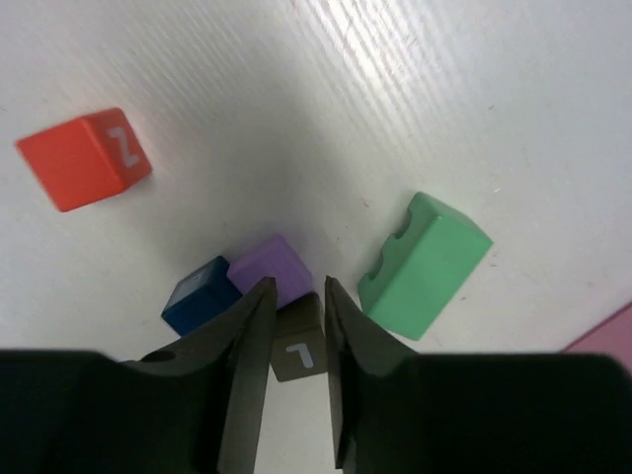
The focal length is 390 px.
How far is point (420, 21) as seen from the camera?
0.493ft

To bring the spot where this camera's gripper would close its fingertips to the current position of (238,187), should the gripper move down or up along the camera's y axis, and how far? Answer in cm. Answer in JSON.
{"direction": "up", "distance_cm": 4.2}

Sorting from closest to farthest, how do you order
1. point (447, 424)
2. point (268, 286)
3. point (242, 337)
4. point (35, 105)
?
point (447, 424)
point (242, 337)
point (268, 286)
point (35, 105)

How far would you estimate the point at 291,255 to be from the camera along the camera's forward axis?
0.600ft

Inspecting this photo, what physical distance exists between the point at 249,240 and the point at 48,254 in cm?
9.9

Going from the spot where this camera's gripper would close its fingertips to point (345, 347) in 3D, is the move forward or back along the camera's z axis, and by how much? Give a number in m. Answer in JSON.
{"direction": "back", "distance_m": 0.067}

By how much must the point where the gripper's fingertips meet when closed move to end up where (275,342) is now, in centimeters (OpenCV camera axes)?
(-1.3, 2.9, 2.9)

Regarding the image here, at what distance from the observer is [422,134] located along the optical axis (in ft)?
0.555

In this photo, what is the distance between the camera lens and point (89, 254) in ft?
0.620

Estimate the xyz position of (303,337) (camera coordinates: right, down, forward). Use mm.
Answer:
(-6, 43, 178)

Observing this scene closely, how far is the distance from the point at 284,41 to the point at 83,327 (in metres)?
0.178

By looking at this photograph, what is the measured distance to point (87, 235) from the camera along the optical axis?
0.185 meters

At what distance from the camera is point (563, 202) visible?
185mm

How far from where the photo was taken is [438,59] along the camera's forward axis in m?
0.156

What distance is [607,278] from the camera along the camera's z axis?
0.205 metres

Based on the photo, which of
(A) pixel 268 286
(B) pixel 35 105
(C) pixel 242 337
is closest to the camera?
(C) pixel 242 337

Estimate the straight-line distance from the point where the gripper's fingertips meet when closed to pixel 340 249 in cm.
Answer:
4.8

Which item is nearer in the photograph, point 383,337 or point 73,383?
point 73,383

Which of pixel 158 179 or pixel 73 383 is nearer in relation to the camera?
pixel 73 383

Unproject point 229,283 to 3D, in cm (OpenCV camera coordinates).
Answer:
(-4.0, 1.9, 18.0)

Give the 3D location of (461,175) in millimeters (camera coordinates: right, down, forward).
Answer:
(67, -31, 178)

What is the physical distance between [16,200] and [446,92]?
0.652 feet

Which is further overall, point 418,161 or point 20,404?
point 418,161

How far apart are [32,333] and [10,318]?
0.043ft

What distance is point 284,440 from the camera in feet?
0.823

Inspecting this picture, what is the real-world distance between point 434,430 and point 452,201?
0.544ft

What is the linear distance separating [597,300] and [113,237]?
25.7 centimetres
